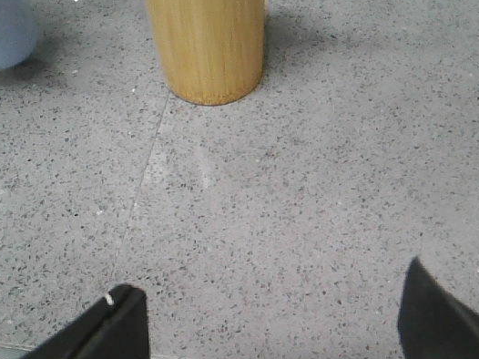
Q: How far are the gripper fingertips from the wooden holder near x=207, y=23? [centimeters]
A: 21.2 centimetres
